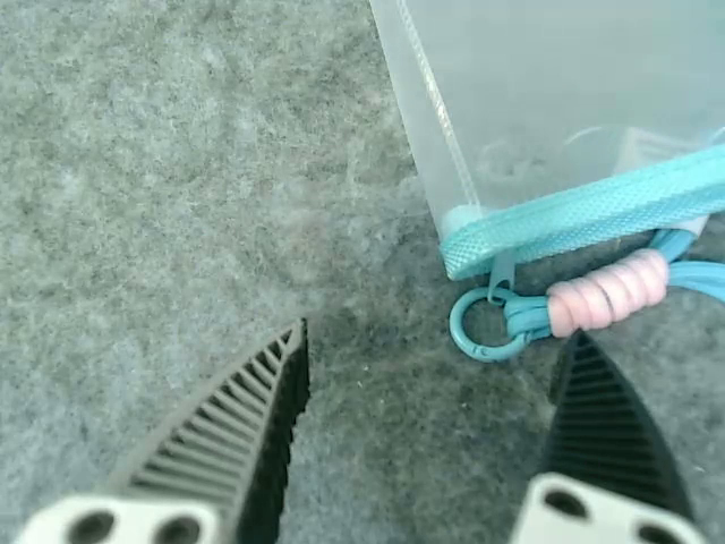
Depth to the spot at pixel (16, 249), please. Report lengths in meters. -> 0.153 m.
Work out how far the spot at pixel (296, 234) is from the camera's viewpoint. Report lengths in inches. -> 5.7 in.
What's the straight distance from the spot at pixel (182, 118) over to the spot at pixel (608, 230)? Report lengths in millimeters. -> 124 mm.
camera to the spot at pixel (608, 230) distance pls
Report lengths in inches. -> 5.1 in.
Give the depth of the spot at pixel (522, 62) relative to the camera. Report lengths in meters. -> 0.149 m.
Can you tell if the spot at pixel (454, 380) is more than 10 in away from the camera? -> No.
